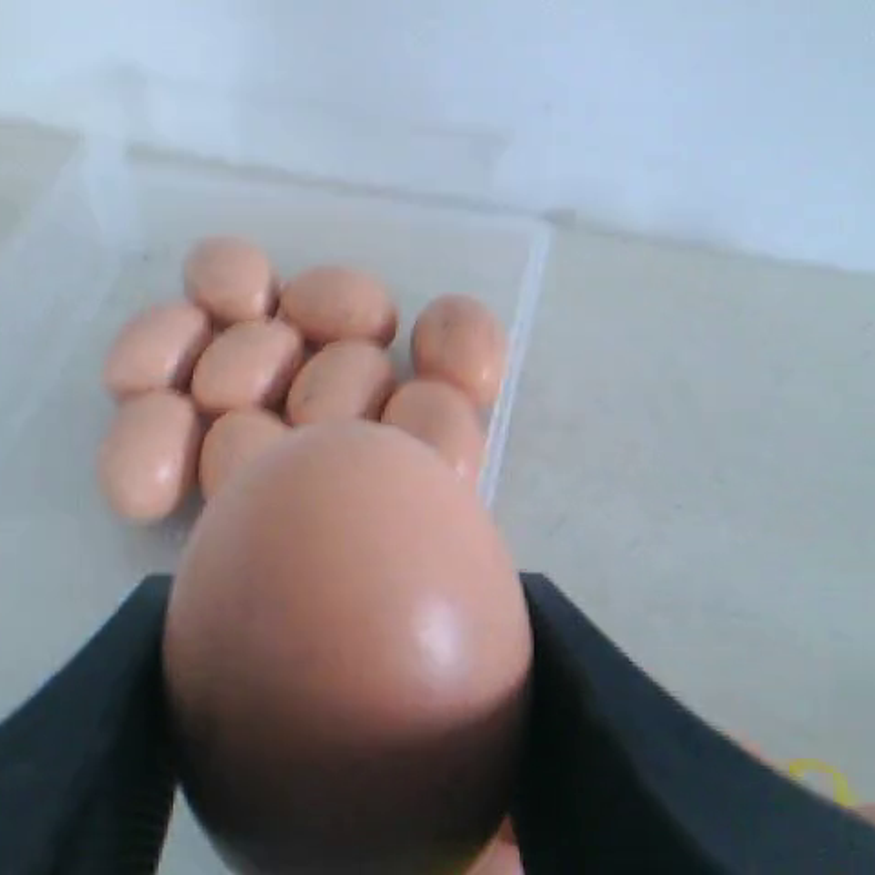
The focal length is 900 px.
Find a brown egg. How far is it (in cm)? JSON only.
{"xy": [349, 627], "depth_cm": 8.7}
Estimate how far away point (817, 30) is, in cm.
37.3
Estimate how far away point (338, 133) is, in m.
0.502
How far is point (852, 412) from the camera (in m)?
0.401
